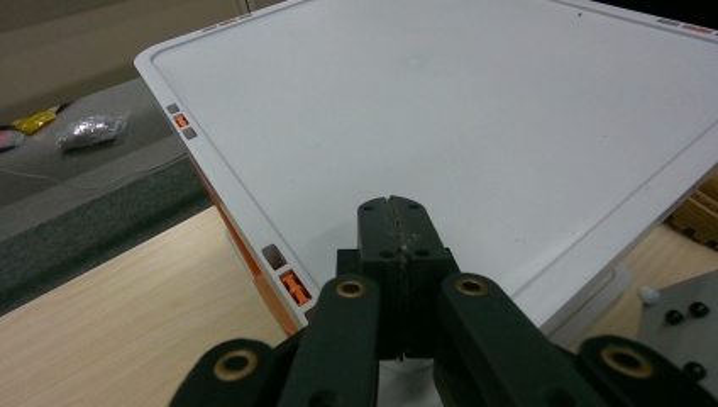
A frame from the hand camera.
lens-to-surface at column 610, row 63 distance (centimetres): 17.5
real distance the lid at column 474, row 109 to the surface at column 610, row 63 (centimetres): 7.6
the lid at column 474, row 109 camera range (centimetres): 16.1
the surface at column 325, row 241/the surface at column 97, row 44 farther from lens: surface at column 97, row 44
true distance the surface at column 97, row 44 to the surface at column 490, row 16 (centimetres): 136.5
